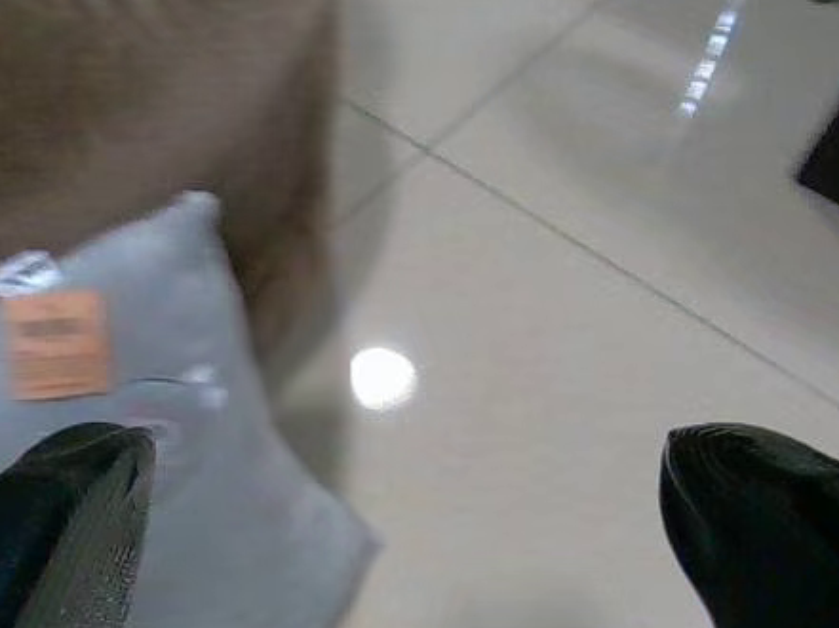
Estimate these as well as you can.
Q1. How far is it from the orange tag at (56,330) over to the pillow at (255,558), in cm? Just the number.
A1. 20.8

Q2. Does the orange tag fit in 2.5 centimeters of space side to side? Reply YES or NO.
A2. NO

